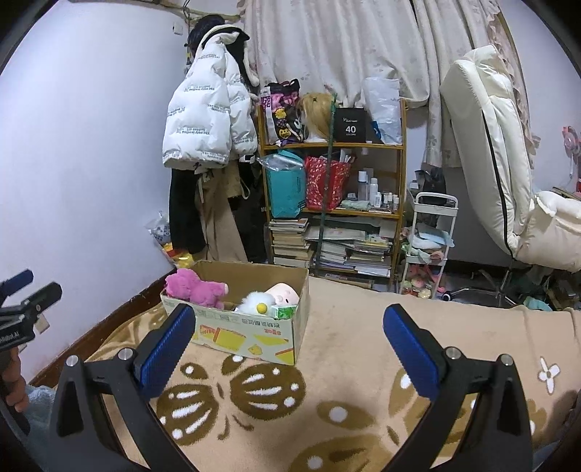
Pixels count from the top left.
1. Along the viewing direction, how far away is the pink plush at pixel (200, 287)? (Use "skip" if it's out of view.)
35.9 cm, roughly.
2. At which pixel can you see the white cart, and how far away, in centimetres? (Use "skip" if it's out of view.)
(432, 243), 82.4 cm
